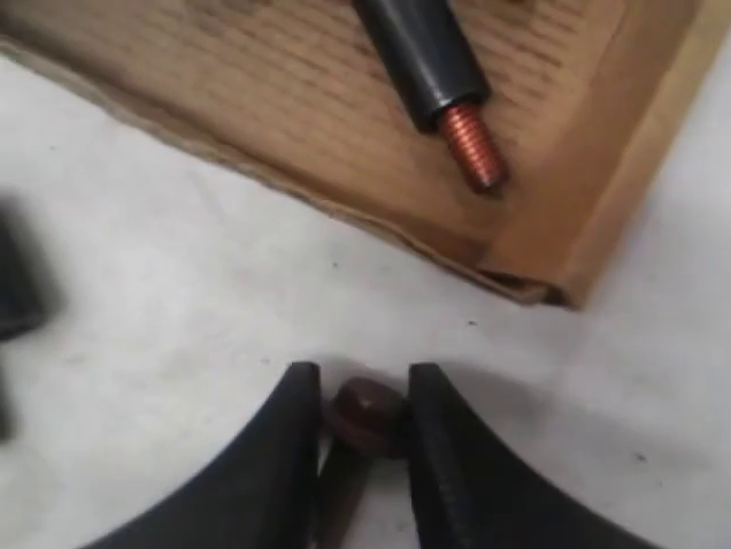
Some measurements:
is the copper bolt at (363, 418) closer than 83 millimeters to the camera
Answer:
No
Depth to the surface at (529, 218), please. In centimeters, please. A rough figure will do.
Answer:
About 12 centimeters
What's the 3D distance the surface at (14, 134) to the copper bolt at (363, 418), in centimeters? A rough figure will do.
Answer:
About 11 centimeters
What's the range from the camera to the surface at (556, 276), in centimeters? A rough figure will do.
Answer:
About 9 centimeters
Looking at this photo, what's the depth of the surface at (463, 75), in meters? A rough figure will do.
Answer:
About 0.12 meters
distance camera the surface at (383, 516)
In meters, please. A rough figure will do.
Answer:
About 0.13 meters
